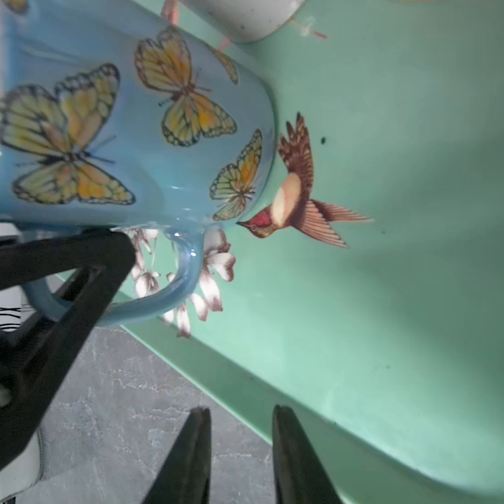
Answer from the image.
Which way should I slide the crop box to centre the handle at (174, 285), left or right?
left

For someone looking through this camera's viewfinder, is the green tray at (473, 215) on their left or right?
right

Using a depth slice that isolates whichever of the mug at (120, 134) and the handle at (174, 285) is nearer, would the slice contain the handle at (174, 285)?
no

